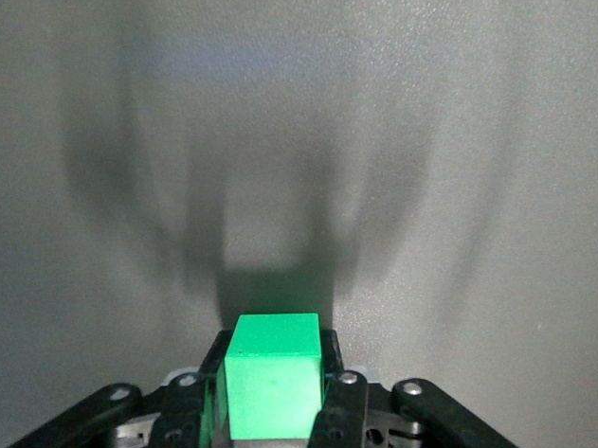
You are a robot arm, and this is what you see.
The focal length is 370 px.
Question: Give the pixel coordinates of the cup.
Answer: Not visible.

